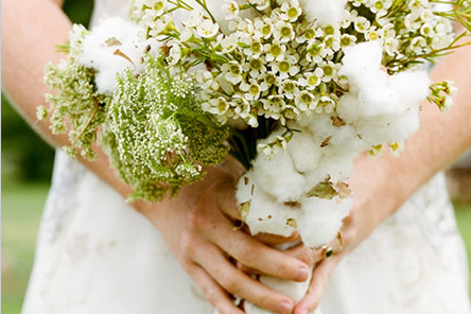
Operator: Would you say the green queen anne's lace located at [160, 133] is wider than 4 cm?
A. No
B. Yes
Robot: B
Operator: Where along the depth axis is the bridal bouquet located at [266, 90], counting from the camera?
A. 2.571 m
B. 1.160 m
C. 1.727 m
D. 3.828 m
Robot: B
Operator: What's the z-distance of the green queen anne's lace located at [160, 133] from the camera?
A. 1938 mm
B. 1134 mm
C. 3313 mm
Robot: B
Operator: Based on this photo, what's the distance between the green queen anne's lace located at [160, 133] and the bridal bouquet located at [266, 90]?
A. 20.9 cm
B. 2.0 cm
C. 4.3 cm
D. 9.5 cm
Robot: D
